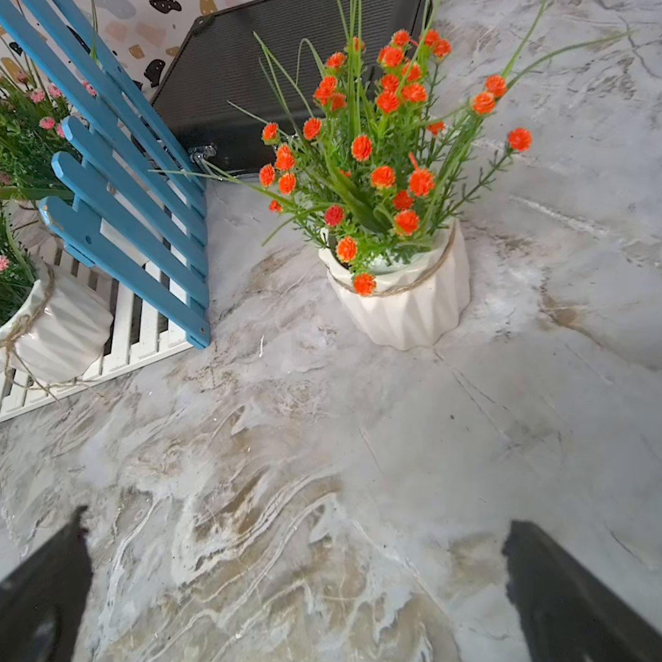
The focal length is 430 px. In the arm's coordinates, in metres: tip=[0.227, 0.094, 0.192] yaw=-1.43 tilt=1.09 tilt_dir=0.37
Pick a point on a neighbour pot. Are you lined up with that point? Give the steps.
Neighbour pot: at (50, 342)
Going straight down, the gripper lands at: (437, 580)
Gap right in the image ~ -0.278 m
Gap up in the image ~ 0.159 m
Image right, in the arm's axes = (cos(yaw), sin(yaw)) = (cos(-1.43), sin(-1.43)) = (0.140, -0.990)
Image up, in the arm's axes = (-sin(yaw), cos(yaw)) = (0.990, 0.140)
Move = gap right * image right + gap up * image up = -0.278 * (0.140, -0.990) + 0.159 * (0.990, 0.140) = (0.118, 0.297) m
Target = tip + move = (0.227, 0.094) + (0.118, 0.297) = (0.345, 0.391) m
Length of the move = sqrt(0.118**2 + 0.297**2) = 0.320 m
Lined up (within 0.02 m)? 0.320 >= 0.02, so no
